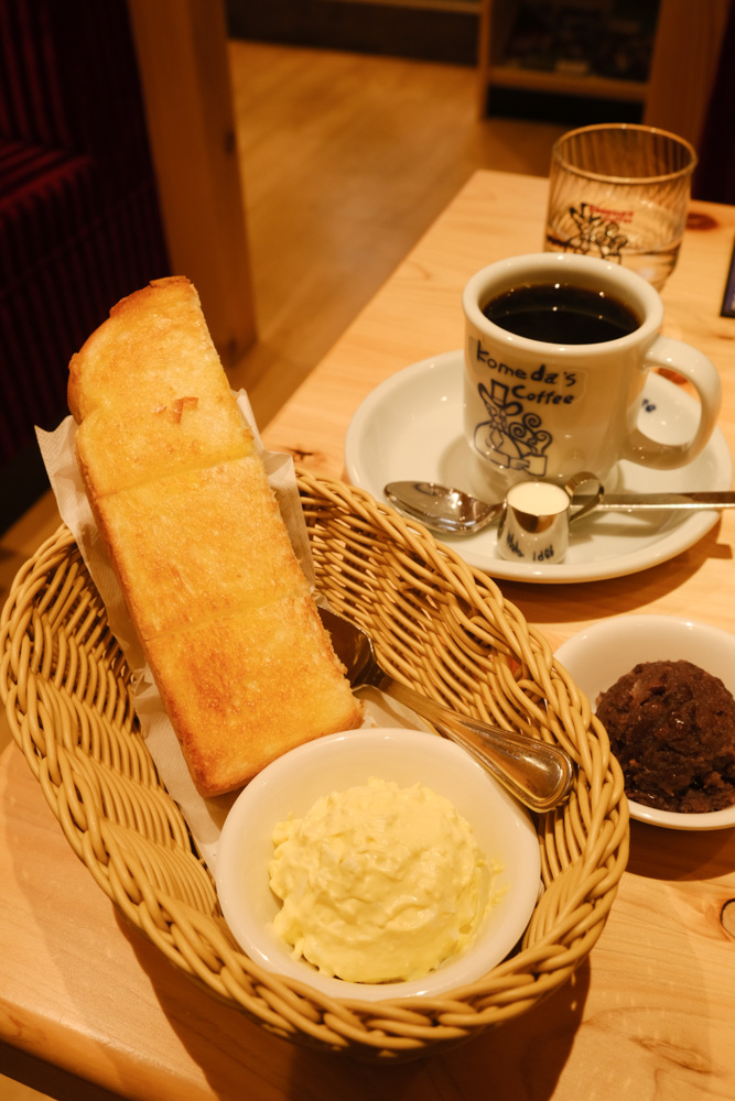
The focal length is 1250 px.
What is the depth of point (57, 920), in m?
0.37
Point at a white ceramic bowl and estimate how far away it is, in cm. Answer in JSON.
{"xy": [349, 772], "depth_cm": 37.8}
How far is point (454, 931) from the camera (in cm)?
34.0
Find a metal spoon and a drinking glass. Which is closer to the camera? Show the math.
Metal spoon: pixel (474, 736), depth ≈ 37.2 cm
Drinking glass: pixel (620, 196), depth ≈ 54.8 cm
Compare the depths: 37.2 < 54.8
Closer to the camera: metal spoon
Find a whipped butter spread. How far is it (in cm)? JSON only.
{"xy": [379, 883], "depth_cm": 33.8}
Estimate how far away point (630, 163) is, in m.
0.60
